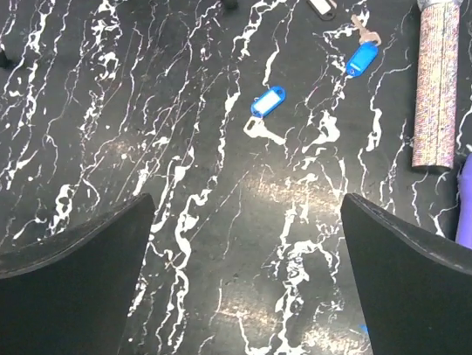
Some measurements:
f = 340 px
Horizontally in the photo, is the path from the glittery tube to the blue key tag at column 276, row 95 to the right or to the left?

left

Would the fingertips stop short of being level with the blue key tag if the gripper moved 0.1 meters the way it points?

yes

Would a 0.3 meters forward shift leave the gripper's fingertips beyond the glittery tube?

yes

